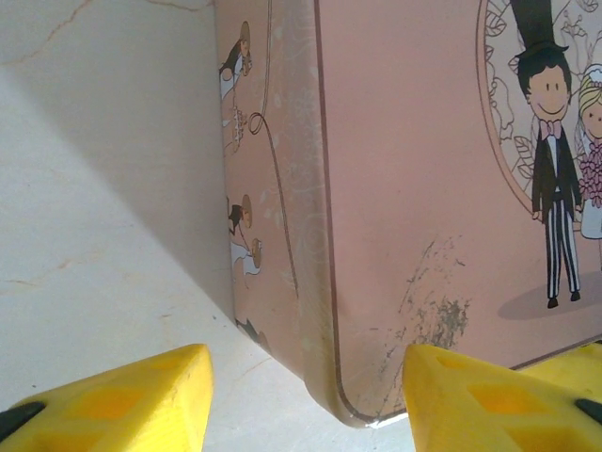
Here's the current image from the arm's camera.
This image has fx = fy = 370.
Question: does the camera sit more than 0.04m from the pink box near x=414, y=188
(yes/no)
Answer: Yes.

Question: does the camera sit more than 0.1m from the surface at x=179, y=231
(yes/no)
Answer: Yes.

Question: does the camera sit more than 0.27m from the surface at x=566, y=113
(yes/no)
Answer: No.

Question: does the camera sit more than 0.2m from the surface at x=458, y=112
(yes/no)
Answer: No.

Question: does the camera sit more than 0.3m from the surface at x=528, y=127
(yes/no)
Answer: No.

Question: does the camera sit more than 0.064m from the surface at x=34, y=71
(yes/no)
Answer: Yes.

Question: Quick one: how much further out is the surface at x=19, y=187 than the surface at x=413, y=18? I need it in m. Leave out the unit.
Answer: 0.020

